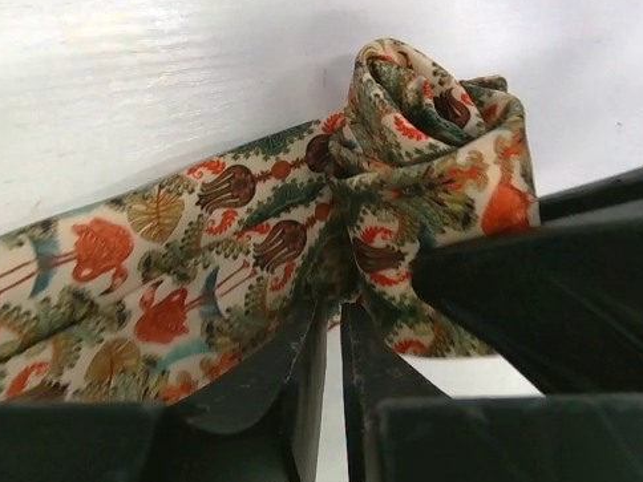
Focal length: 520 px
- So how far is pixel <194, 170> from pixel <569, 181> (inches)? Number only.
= 6.7
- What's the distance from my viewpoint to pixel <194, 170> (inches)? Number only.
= 5.4
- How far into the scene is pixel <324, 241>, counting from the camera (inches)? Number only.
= 6.3
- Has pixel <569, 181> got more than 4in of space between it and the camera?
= yes
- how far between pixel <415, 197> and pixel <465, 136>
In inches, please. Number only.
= 0.9
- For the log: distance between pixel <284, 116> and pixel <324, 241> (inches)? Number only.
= 1.5
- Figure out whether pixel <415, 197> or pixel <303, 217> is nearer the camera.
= pixel <415, 197>
